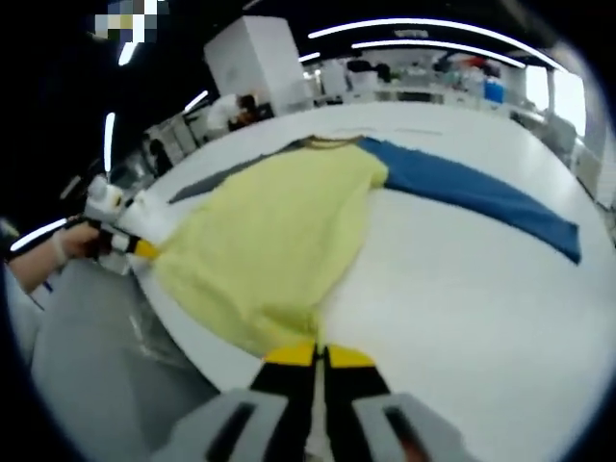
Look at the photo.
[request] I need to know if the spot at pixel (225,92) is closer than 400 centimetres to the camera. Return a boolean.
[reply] true
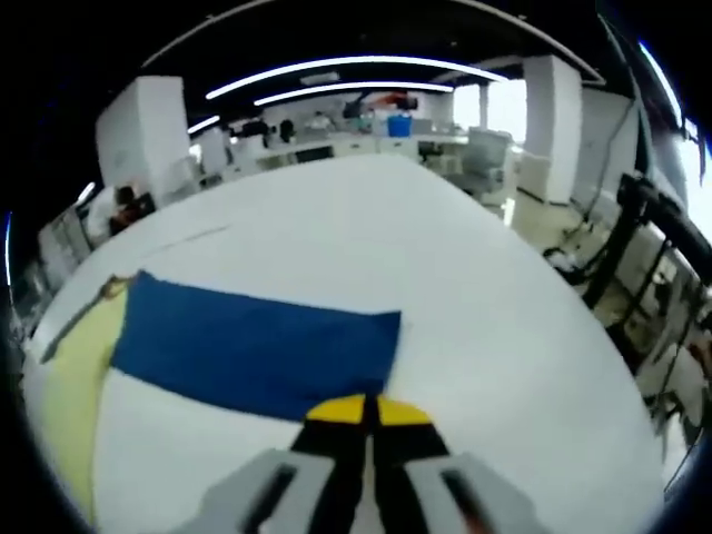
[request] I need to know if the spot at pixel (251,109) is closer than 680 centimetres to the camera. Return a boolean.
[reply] true
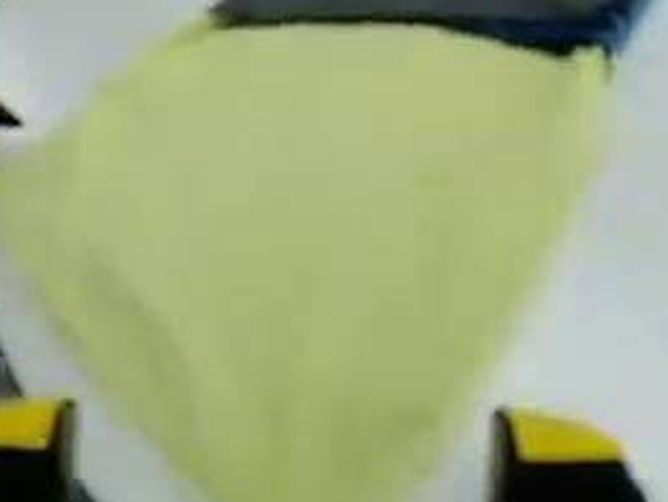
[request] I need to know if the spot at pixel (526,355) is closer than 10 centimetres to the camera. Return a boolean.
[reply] false
